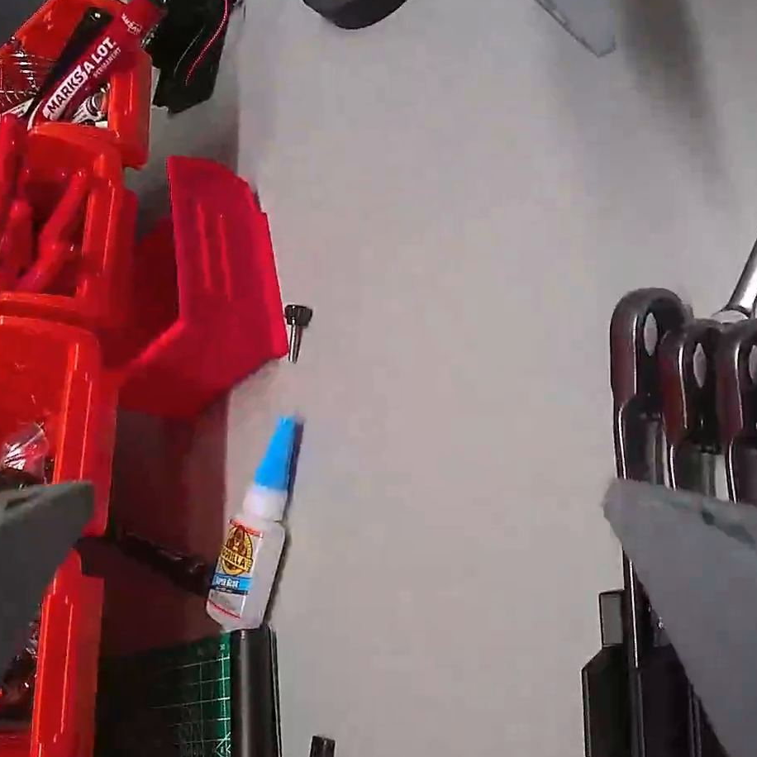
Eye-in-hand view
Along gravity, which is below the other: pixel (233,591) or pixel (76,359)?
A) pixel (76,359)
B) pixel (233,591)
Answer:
B
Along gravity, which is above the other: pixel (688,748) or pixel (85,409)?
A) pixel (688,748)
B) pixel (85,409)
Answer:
B
